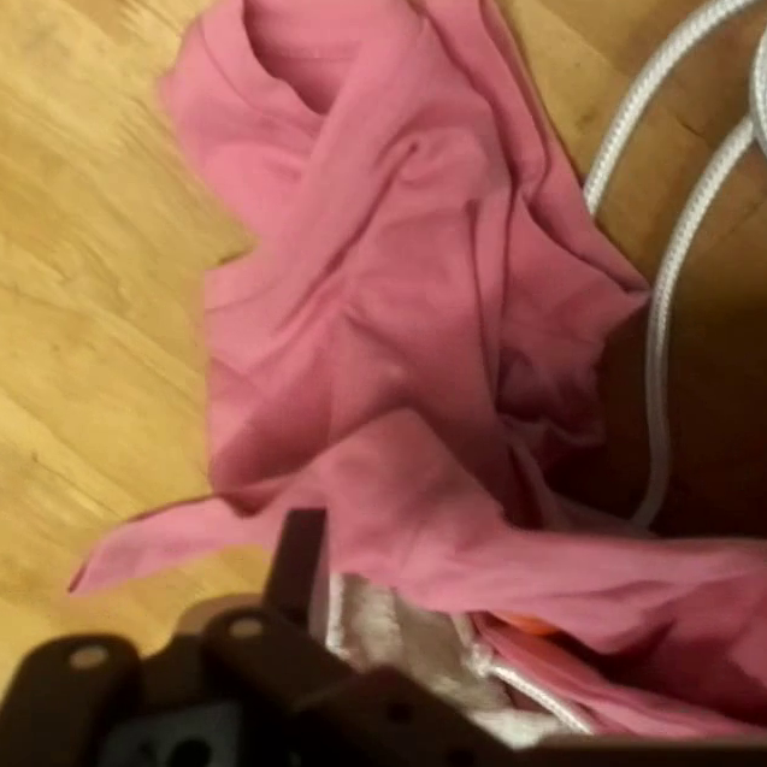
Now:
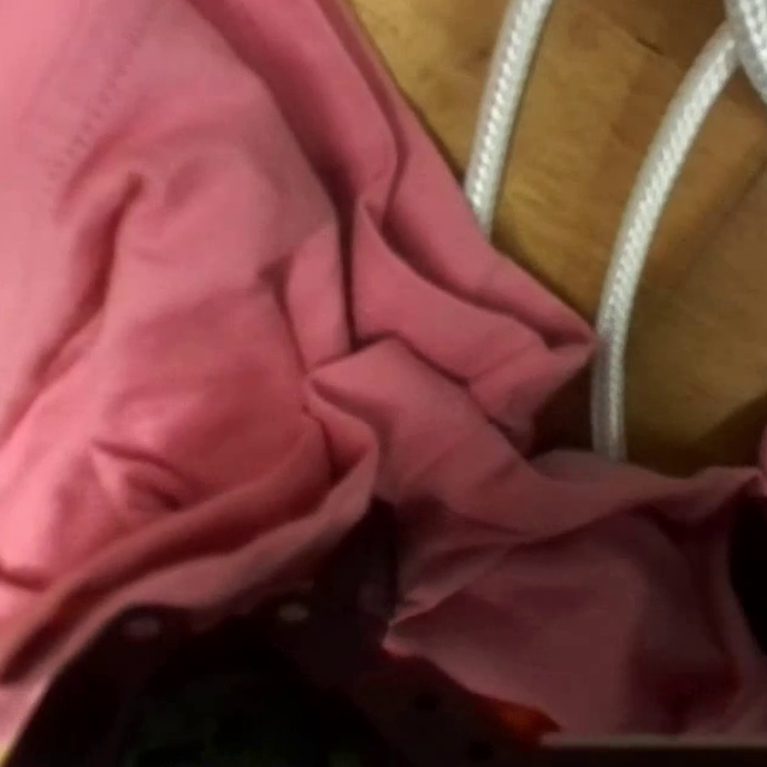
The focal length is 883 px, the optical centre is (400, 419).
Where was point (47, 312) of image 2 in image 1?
[302, 230]
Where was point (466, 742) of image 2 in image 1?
on the gripper
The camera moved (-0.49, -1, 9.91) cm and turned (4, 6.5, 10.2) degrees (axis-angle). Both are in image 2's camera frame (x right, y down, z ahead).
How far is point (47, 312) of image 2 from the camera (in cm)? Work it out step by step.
In image 1: (302, 230)
Lens distortion: small
Corrected for the turn = (302, 230) rotated by (-4, -6.5, -10.2) degrees = (174, 319)
Parallax in x = 174 - 47 = 127 px
Pixels from centre = 174 - 400 = -226 px
Depth = (focal length · move right - pixels from centre · move ahead) / parallax = (883 · (-0.49) - (-226) · 9.91) / 127 = (-432.67 - (-2239.66)) / 127 = 1806.99 / 127 = 14.2 cm
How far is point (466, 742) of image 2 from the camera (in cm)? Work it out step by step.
In image 1: it moves with the camera, so can't triangulate
Depth ≈ 8.6 cm
